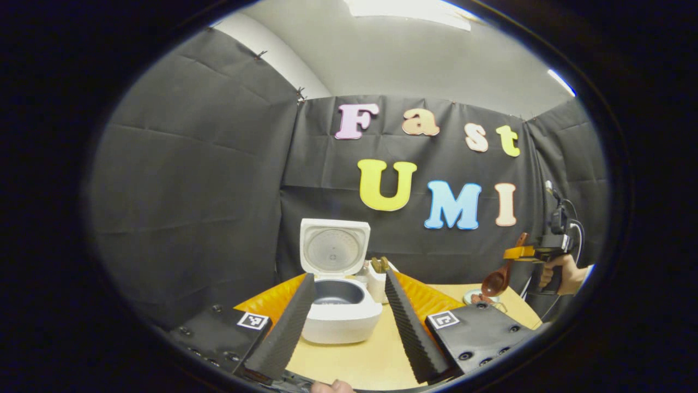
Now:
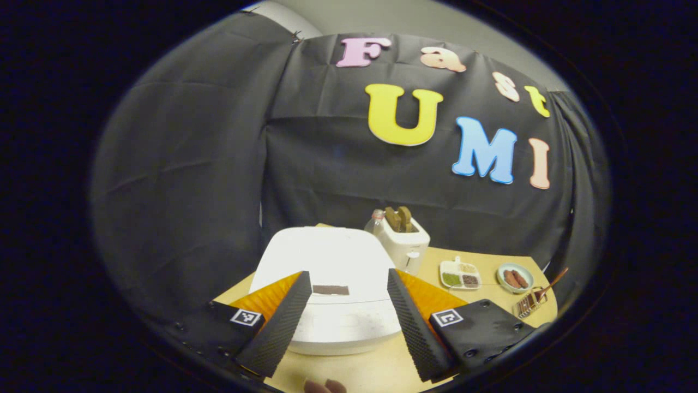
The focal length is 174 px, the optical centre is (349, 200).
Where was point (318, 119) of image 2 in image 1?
[322, 189]
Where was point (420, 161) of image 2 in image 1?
[399, 220]
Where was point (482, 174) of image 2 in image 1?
[450, 225]
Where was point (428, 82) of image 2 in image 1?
[407, 152]
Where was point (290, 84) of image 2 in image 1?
[298, 155]
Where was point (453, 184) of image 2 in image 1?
[426, 236]
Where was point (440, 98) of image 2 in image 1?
[415, 168]
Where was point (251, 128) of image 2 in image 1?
[269, 192]
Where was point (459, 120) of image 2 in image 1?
[430, 184]
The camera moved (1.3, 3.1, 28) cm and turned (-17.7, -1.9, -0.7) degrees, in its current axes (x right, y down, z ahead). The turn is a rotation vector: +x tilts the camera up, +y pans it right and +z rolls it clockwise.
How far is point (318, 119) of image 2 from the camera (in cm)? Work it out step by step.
Same point in image 1: (322, 189)
Lens distortion: too large to triangulate
Depth: about 75.8 cm
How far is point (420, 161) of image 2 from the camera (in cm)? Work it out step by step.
Same point in image 1: (399, 220)
Lens distortion: too large to triangulate
Depth: about 70.9 cm
